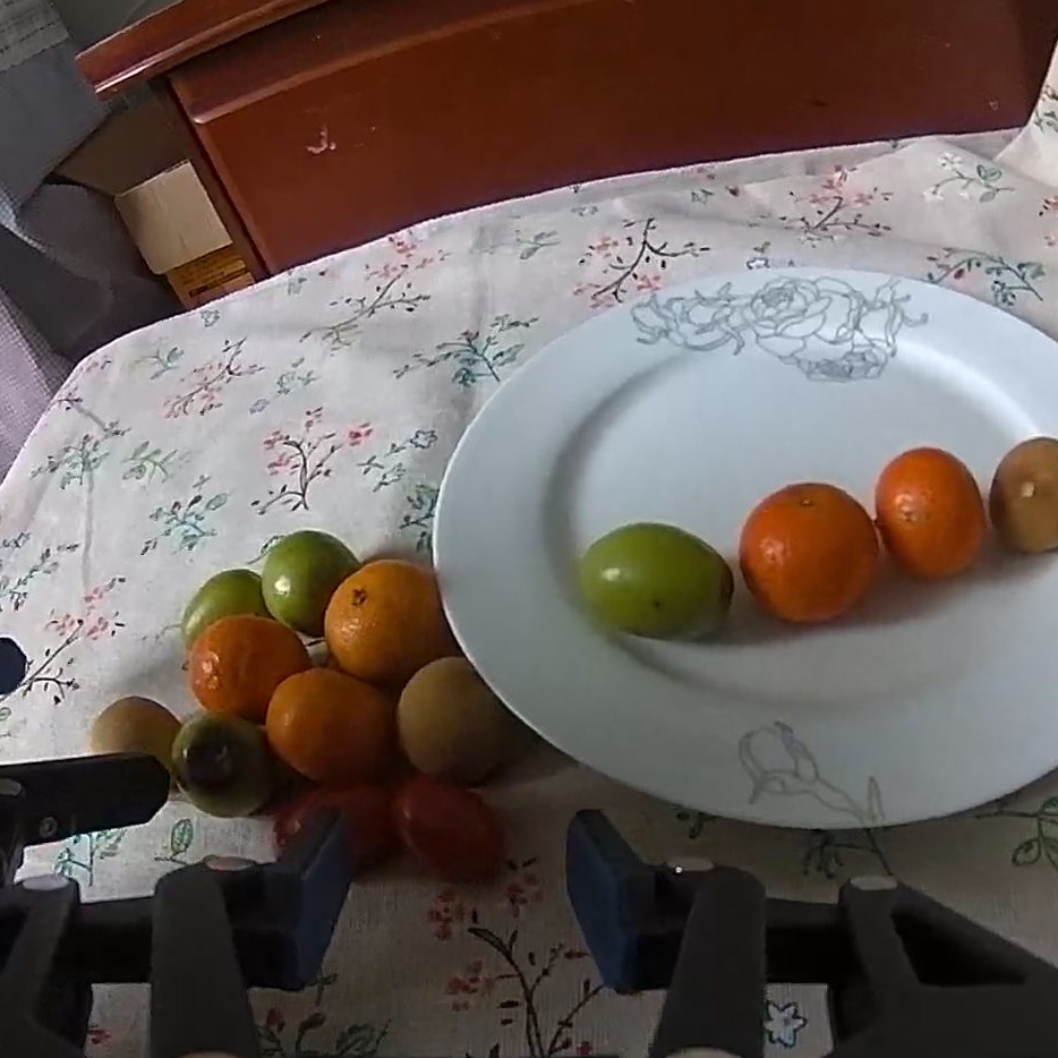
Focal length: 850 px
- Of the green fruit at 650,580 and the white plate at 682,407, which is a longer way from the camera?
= white plate
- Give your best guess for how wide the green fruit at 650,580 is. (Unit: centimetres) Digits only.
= 3.6
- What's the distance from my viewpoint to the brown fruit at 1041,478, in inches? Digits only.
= 6.4
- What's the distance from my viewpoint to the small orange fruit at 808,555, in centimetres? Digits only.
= 17.4
